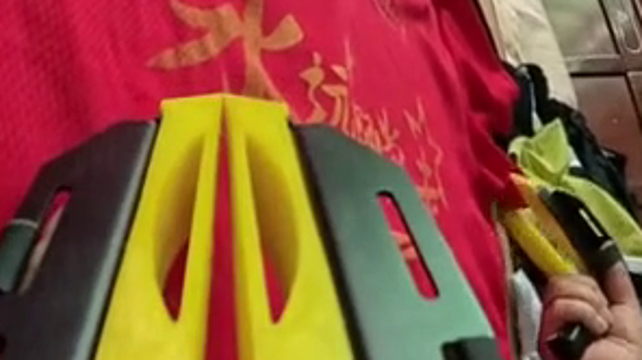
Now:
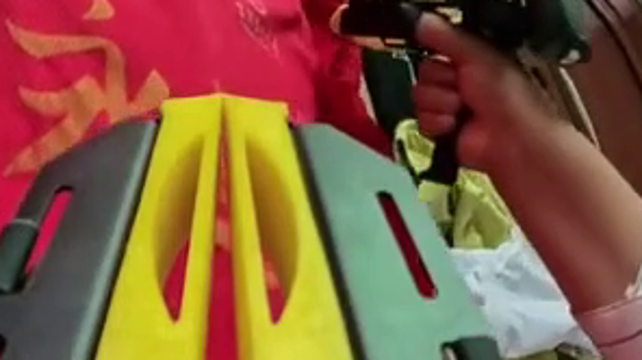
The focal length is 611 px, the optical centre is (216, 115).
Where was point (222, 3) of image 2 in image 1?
out of view
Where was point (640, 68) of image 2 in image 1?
out of view
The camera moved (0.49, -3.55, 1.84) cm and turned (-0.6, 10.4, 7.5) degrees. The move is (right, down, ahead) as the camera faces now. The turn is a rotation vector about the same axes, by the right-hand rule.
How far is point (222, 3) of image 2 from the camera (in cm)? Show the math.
Same point in image 1: out of view, so can't triangulate
Depth ≈ 44.7 cm
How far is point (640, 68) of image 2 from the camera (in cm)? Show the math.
Same point in image 1: out of view, so can't triangulate
Depth ≈ 157.7 cm
